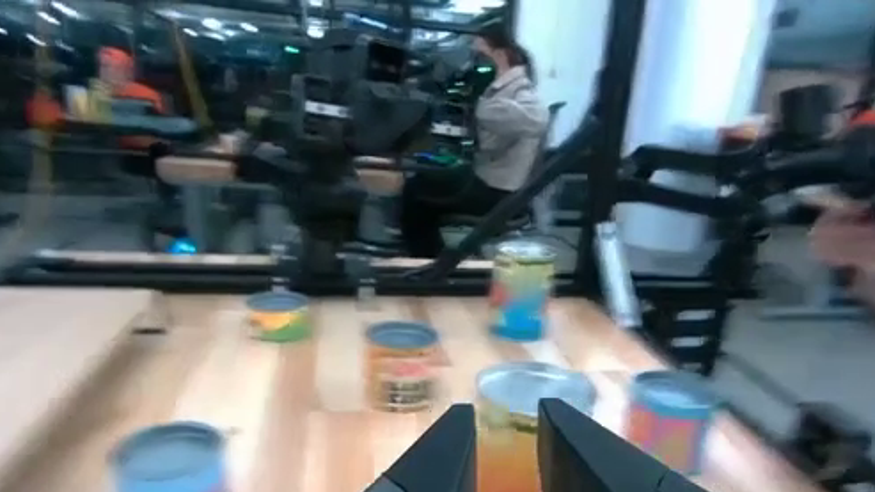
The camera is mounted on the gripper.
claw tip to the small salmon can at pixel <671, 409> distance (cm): 33.8
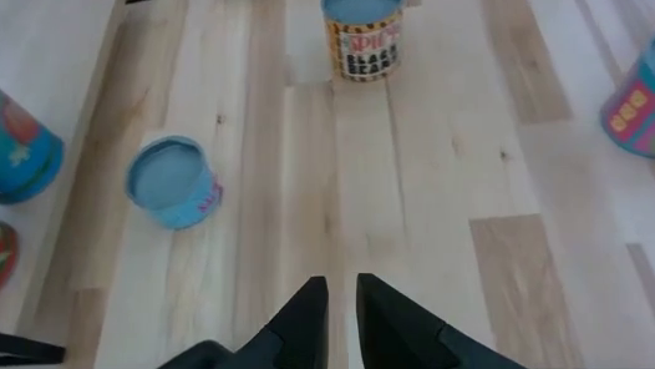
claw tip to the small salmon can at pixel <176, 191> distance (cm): 22.5
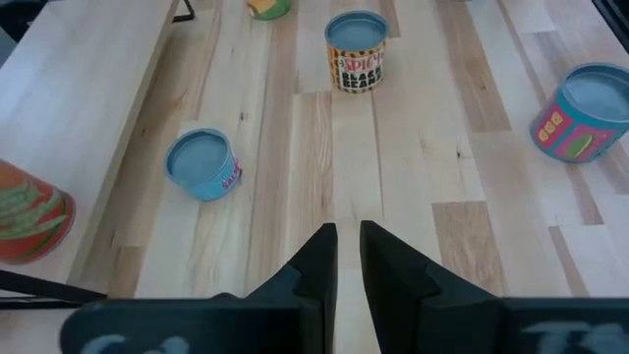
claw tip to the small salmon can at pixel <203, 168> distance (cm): 23.1
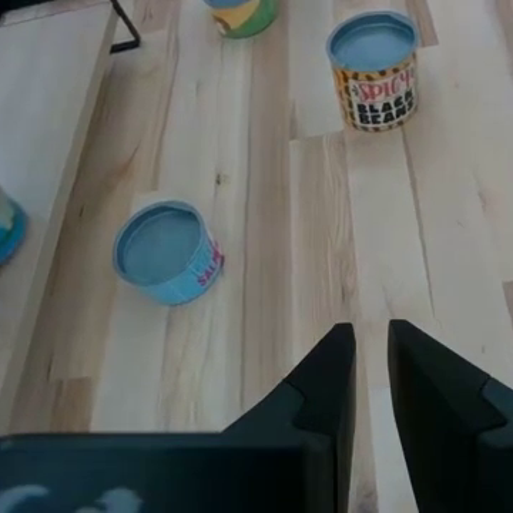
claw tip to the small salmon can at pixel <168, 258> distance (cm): 23.2
